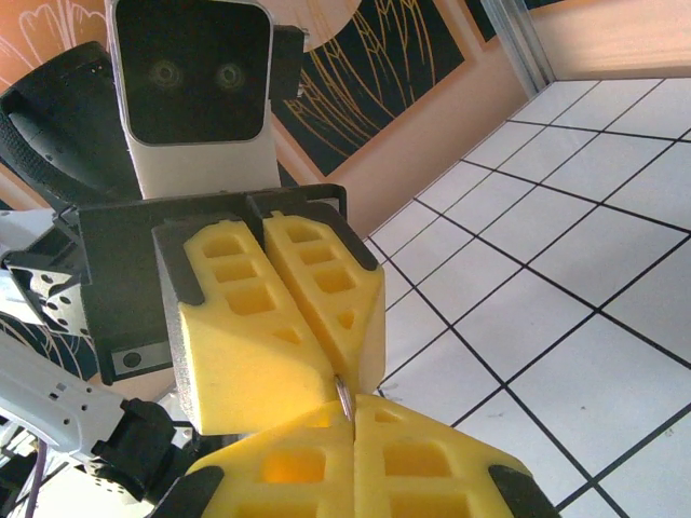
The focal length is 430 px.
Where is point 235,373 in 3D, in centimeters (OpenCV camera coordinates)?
(-2.4, 2.5, 9.5)

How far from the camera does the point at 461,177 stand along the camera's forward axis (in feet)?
2.187

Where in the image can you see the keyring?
[343, 396]

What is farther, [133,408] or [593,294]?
[133,408]

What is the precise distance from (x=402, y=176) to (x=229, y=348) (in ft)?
2.274

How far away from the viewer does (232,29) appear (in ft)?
0.403

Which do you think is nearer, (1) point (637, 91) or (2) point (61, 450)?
(2) point (61, 450)

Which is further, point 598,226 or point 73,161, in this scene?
point 598,226

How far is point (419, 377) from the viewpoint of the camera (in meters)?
0.428

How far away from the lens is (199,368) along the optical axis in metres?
0.098

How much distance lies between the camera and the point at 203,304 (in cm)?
9.9

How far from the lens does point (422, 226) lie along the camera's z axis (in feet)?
2.077

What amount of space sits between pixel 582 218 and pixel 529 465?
264 mm

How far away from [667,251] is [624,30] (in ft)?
1.201

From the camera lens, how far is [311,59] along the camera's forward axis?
65.8 cm

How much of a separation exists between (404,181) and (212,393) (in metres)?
0.694

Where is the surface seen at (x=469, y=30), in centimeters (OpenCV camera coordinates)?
(20.4, -38.3, 69.5)

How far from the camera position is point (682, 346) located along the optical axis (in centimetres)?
29.4
